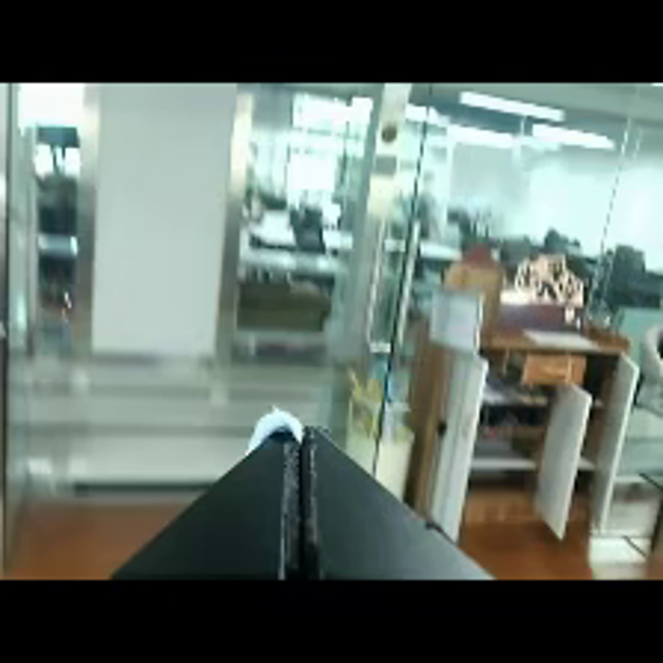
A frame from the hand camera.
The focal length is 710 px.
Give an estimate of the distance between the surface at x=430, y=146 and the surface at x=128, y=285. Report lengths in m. 1.21 m
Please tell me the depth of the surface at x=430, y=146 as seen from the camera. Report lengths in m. 2.60 m
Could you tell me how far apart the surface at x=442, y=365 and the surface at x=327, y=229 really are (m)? 0.66 m
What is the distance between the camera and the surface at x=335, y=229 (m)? 2.64 m
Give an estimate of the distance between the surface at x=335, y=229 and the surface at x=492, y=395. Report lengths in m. 0.86 m
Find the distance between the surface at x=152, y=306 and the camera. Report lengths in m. 2.61 m
